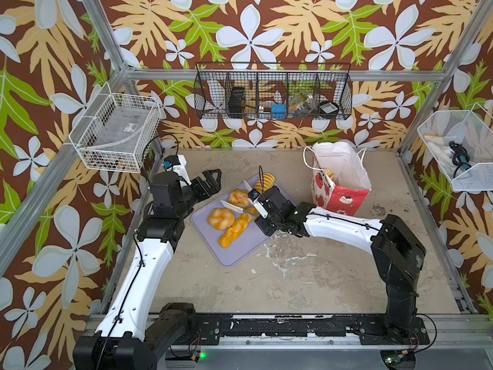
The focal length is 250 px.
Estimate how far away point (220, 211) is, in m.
0.981
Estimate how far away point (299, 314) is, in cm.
78.2
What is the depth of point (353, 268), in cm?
87.7
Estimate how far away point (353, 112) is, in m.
1.122
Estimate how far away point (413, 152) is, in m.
1.210
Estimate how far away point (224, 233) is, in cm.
93.8
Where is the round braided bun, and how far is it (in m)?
(220, 219), 0.960 m
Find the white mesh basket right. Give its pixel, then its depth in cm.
(474, 152), 83.4 cm
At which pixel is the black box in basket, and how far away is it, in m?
(236, 99), 1.028 m
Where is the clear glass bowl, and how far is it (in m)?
(303, 103), 0.978 m
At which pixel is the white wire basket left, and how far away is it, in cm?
(118, 130), 81.0 cm
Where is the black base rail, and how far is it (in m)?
(223, 336), 0.745 m
